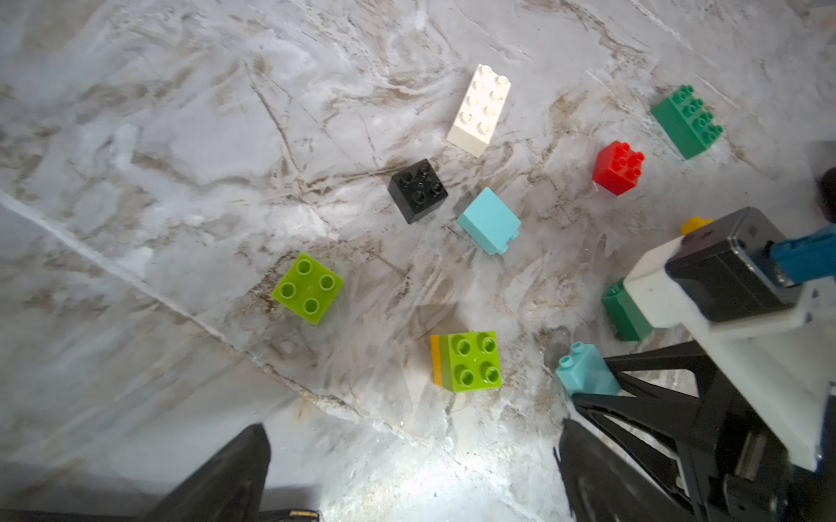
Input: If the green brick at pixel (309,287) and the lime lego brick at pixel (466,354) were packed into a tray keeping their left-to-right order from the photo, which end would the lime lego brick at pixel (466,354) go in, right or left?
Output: Right.
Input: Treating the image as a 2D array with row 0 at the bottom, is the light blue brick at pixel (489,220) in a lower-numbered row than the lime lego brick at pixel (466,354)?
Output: No.
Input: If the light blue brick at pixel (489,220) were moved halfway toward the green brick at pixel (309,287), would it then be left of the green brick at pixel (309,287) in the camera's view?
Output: No.
